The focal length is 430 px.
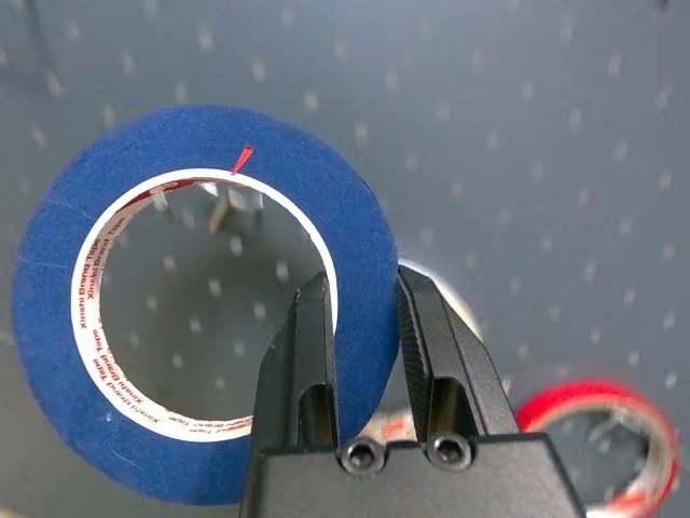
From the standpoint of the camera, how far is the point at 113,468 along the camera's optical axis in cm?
11.2

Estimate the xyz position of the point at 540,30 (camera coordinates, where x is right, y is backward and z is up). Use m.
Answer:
(0.088, -0.183, 0.099)

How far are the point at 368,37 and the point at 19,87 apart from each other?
0.565ft

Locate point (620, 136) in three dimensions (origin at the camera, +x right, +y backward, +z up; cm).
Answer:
(13.1, -19.6, 5.7)

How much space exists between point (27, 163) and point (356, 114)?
17.5 centimetres

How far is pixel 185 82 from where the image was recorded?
206 mm

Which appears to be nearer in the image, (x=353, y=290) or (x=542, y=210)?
(x=353, y=290)

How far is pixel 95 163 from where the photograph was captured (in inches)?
4.24

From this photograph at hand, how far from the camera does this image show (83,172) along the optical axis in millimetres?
108

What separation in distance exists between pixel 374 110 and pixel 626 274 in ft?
0.510

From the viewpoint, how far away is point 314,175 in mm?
108

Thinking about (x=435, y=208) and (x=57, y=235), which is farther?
(x=435, y=208)

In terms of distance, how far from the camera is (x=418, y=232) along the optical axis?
0.219 m

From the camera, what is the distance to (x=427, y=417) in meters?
0.085

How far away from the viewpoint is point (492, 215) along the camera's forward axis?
21.4 centimetres

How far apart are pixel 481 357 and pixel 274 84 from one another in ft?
0.552

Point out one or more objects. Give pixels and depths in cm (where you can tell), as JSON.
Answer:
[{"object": "blue tape ring", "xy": [195, 301]}, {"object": "small metal hook", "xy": [220, 204], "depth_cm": 22.0}]

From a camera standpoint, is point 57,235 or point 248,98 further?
point 248,98
